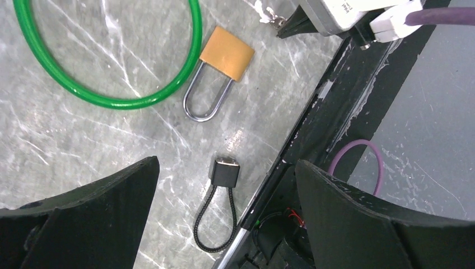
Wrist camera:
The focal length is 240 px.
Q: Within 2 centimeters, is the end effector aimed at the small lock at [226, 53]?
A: no
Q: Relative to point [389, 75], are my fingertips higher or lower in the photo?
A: lower
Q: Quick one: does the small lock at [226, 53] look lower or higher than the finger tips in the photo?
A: higher
